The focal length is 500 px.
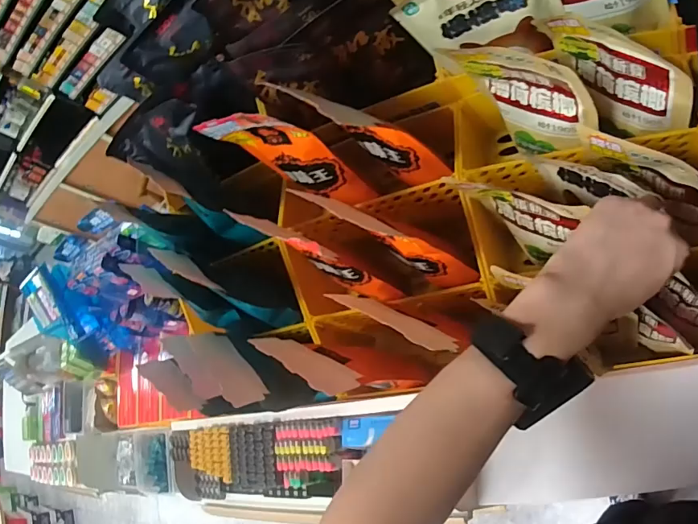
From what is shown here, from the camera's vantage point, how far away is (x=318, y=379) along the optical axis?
1.637 feet

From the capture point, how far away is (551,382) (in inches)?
11.65

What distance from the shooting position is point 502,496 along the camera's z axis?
0.56 metres

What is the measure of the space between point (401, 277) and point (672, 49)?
0.43 metres

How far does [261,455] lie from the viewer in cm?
71.6

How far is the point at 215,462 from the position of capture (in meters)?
0.78

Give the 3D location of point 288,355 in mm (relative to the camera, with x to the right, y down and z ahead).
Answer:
(-68, 98, 534)

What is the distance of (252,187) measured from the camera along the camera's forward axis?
71.0 centimetres

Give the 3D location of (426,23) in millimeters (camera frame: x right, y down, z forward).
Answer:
(57, -240, 453)

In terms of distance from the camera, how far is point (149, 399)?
98.0 centimetres

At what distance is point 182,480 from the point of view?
2.912 ft

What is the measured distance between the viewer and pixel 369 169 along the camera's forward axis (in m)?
0.66

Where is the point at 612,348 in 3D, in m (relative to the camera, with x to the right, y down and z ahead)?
(0.305, 0.097, 0.511)
